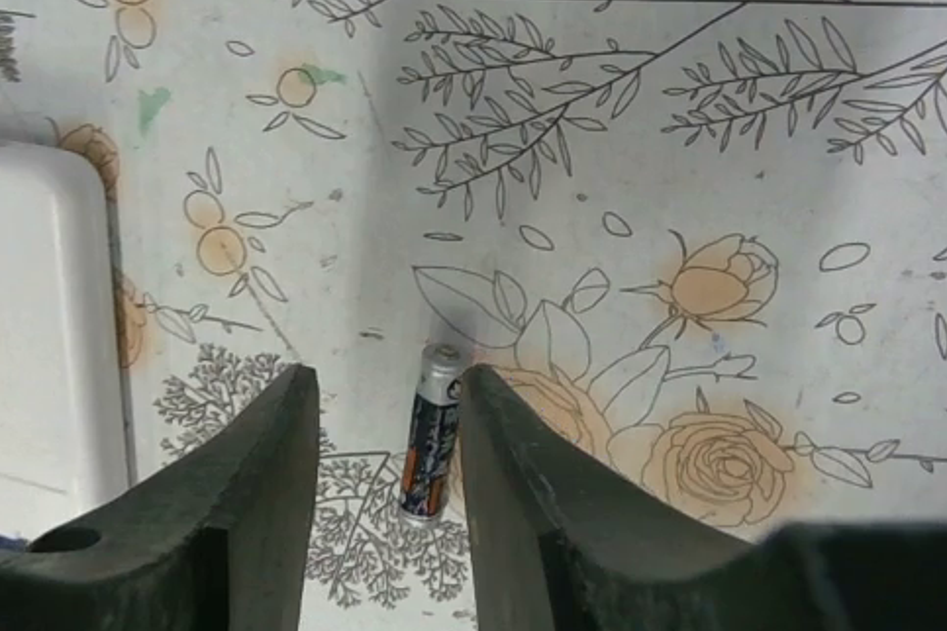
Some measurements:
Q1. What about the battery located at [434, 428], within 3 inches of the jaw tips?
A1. yes

